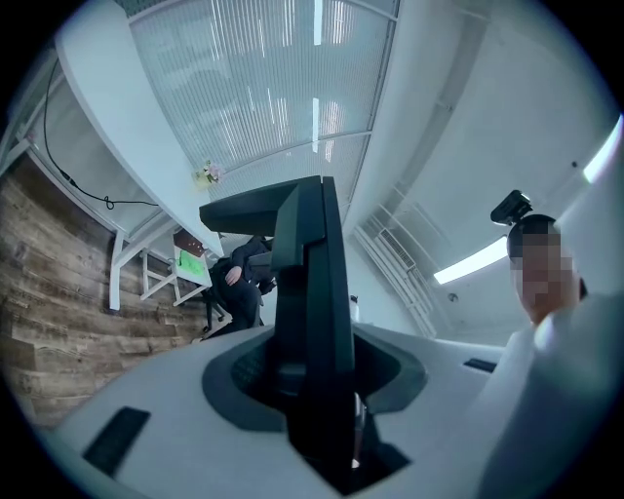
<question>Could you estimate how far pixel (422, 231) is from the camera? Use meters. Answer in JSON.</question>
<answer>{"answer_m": 2.301}</answer>
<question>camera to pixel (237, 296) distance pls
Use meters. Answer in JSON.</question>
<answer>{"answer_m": 1.019}</answer>
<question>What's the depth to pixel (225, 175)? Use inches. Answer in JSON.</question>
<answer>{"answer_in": 34.6}</answer>
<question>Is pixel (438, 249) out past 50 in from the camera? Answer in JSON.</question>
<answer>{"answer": true}</answer>
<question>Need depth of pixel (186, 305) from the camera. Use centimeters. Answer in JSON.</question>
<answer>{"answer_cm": 107.0}</answer>
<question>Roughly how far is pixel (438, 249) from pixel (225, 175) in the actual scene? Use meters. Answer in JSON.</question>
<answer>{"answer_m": 3.124}</answer>
